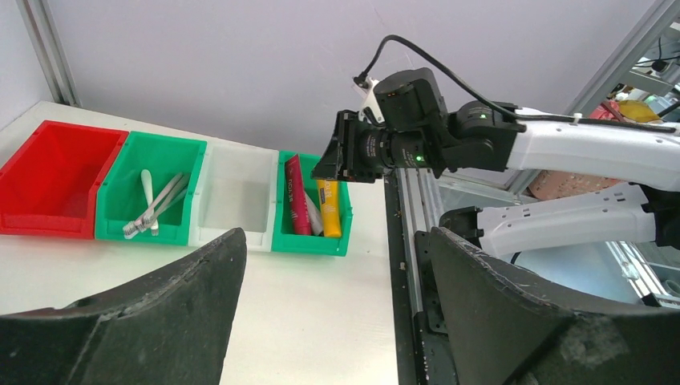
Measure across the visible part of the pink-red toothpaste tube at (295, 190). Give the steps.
Real size ≈ 13.7 cm
Endpoints: (290, 159), (303, 234)
Size in pixels = √((303 − 290)² + (234 − 159)²) = 76 px
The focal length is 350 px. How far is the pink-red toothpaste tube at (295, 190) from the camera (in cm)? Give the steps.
Distance from the camera = focal length × real size ÷ size in pixels = 350 × 13.7 ÷ 76 = 63.1 cm
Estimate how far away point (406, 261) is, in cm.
62.6
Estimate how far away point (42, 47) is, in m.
0.629
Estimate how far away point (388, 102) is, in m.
0.395
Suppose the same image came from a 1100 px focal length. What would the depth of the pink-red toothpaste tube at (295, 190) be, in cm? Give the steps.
Distance from the camera = focal length × real size ÷ size in pixels = 1100 × 13.7 ÷ 76 = 198.3 cm
